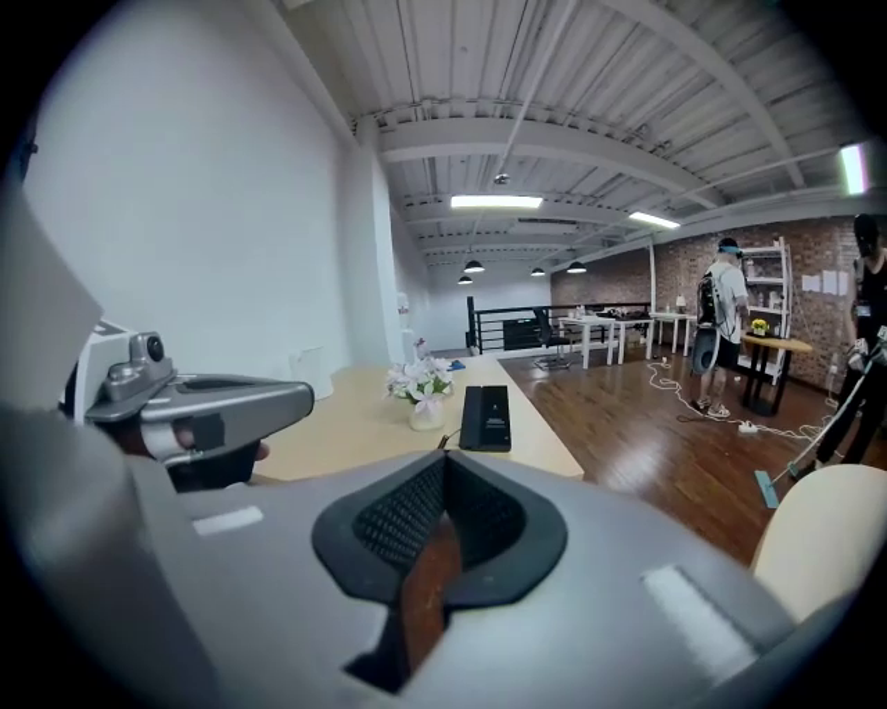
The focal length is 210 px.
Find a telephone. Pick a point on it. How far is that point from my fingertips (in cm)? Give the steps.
Where the fingertips would meet: pixel (435, 444), depth: about 10.7 cm
Telephone: pixel (488, 417), depth: about 48.7 cm
Forward = object depth - fingertip depth = 48.7 - 10.7 = 38.0 cm
Right of the fingertips: about 10.4 cm
Down from the fingertips: about 11.9 cm
Straight-line distance = sqrt(forward^2 + right^2 + down^2) = sqrt(38.0^2 + 10.4^2 + 11.9^2) = 41.2 cm
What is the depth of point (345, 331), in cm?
145.0
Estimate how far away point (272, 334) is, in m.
0.753
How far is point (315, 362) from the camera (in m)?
0.769
